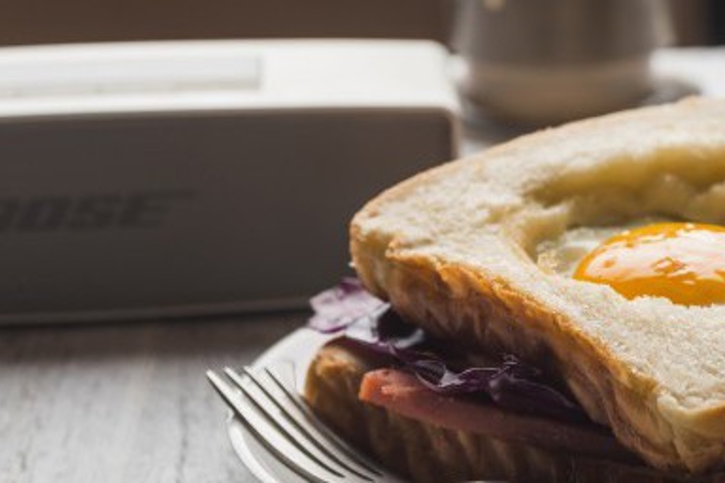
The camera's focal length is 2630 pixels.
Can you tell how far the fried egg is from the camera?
0.477 m
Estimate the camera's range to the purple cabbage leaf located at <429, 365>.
0.472 m
